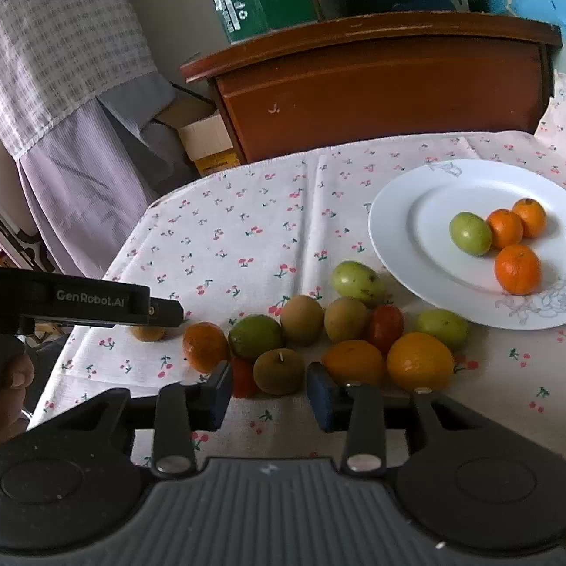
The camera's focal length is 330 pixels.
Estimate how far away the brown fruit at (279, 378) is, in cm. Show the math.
Real size ≈ 2.6 cm
Edges: (279, 348), (279, 396)
Size in the image = 396 - 348 = 48 px
Distance = focal length × real size / size in the image = 330 × 2.6 / 48 = 17.9 cm
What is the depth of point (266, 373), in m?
0.167
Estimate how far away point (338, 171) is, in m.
0.338
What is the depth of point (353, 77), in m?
0.312
